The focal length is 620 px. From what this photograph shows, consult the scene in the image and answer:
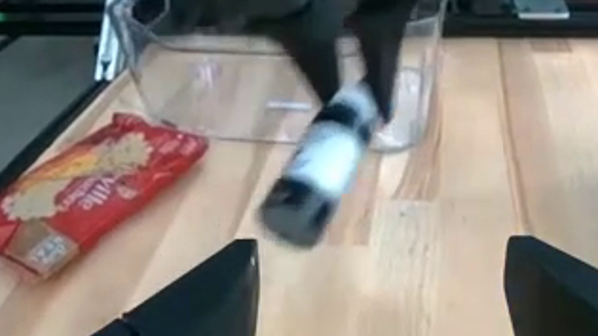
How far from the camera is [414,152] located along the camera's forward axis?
46.3 cm

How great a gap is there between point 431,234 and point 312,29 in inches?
6.06

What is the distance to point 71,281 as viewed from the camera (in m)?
0.382

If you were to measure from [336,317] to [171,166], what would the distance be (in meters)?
0.176

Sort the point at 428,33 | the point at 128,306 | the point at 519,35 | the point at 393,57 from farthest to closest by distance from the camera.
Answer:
the point at 519,35 > the point at 428,33 > the point at 128,306 > the point at 393,57

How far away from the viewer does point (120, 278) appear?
381 mm

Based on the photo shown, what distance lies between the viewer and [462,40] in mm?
621

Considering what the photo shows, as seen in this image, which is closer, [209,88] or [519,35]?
[209,88]

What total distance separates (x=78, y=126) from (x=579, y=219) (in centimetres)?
40.7

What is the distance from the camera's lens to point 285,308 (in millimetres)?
349

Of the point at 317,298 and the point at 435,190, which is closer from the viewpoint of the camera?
the point at 317,298

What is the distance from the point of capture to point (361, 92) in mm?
342

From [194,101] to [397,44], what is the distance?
0.696 ft

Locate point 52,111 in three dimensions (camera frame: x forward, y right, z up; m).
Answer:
(2.483, -0.967, 0.225)

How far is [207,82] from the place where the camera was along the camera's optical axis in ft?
1.565

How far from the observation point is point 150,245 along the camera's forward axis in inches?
15.89

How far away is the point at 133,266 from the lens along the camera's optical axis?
1.274 feet

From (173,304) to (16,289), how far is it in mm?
343

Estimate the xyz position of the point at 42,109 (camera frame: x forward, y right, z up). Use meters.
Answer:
(2.515, -1.016, 0.236)

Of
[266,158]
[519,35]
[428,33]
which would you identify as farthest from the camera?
[519,35]

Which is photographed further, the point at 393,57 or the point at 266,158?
the point at 266,158

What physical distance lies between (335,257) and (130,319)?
31.0cm

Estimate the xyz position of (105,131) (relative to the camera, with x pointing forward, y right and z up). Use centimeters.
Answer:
(50.0, -15.3, 2.9)
